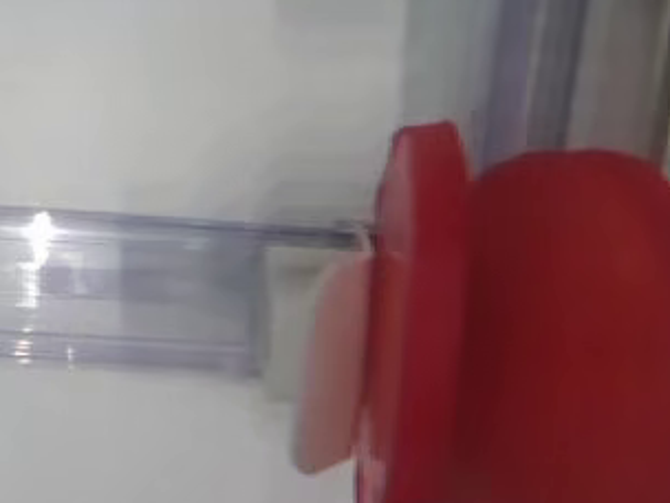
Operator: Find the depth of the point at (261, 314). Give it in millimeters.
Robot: Looks like 232 mm.
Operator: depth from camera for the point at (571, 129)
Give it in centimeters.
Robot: 23.1 cm, roughly.
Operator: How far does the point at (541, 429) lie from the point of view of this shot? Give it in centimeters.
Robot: 18.5 cm or so.
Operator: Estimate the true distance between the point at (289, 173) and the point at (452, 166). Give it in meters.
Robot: Best guess: 0.070 m.
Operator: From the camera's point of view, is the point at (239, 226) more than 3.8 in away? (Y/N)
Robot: Y
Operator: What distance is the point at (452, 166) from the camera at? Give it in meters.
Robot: It's roughly 0.166 m from the lens.
